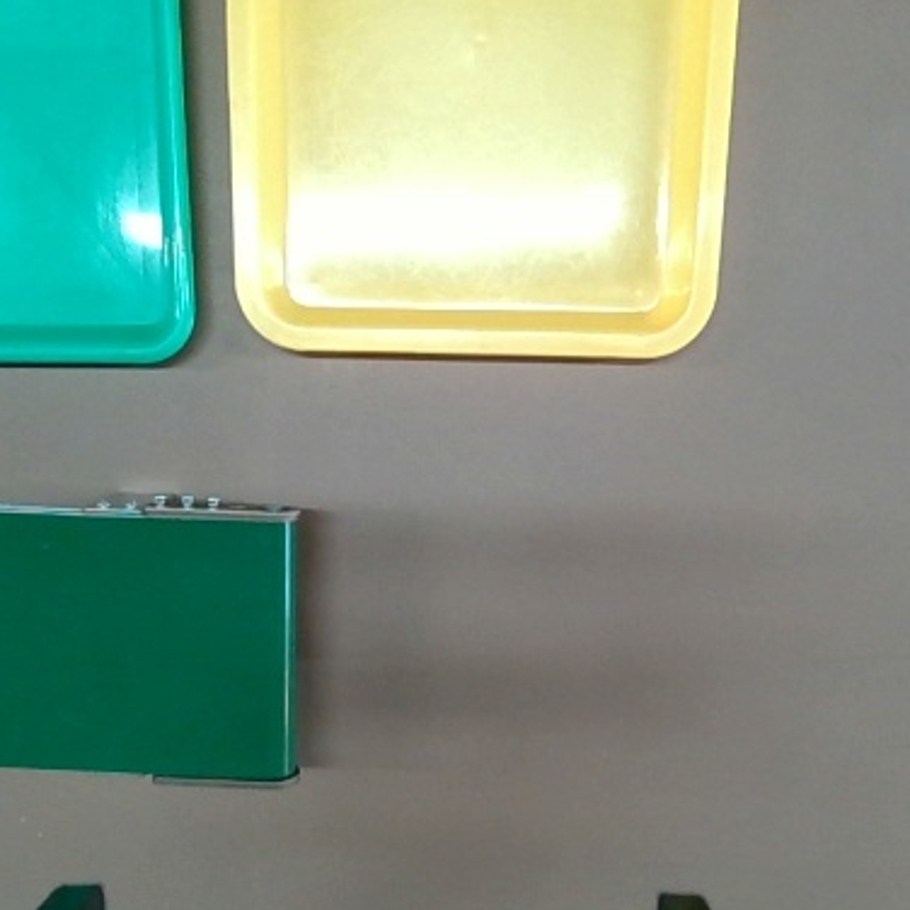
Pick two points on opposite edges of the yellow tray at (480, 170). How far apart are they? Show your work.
Physical size ≈ 26.5 cm
Opposite edges: (235, 174), (724, 174)
Apparent size = 724 - 235 = 489 px
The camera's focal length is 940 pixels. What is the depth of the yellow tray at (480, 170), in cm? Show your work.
Distance from the camera = focal length × physical size / apparent size = 940 × 26.5 / 489 = 50.9 cm
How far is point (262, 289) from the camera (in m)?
0.52
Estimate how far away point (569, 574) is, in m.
0.57
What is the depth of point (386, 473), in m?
0.56
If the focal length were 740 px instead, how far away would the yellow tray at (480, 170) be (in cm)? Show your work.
Distance from the camera = focal length × physical size / apparent size = 740 × 26.5 / 489 = 40.1 cm
